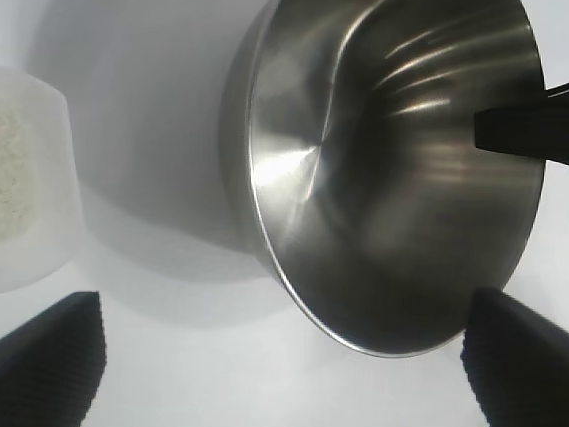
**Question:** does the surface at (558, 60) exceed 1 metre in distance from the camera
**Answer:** No

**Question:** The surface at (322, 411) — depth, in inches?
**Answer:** 14.2 inches

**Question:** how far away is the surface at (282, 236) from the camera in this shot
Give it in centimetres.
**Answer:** 30.0 centimetres

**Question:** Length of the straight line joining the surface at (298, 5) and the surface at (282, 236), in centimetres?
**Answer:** 12.6 centimetres

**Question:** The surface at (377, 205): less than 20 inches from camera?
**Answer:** Yes

